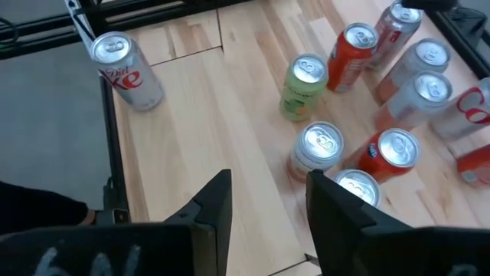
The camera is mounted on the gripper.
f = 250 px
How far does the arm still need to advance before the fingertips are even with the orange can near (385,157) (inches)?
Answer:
7.7
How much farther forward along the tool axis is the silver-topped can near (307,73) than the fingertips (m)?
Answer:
0.287
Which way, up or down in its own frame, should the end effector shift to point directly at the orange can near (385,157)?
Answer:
down
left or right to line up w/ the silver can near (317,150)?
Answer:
right
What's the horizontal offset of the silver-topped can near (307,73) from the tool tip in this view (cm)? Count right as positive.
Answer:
7.8
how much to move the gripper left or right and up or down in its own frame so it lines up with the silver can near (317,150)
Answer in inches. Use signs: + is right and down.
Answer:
3.2, 2.9
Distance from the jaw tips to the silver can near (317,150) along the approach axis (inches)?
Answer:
8.1
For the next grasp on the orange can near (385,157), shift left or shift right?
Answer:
right
